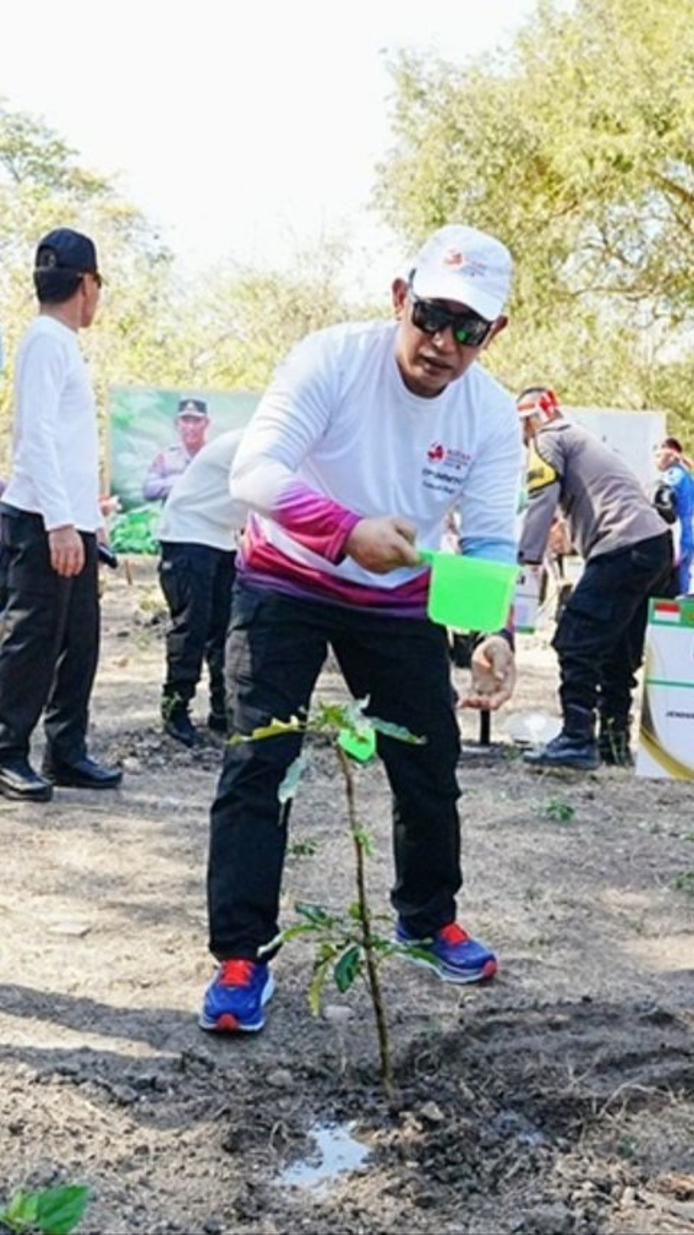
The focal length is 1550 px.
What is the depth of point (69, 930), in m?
3.924
